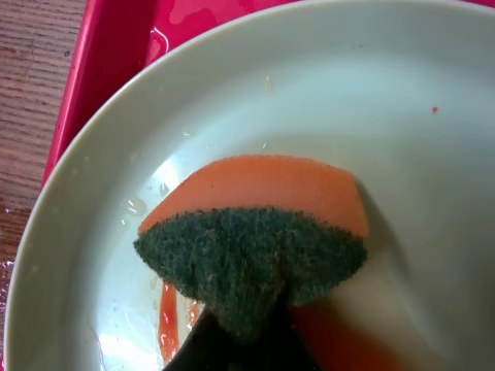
Query: What's the sponge's width in cm? Just the number.
Result: 5.3
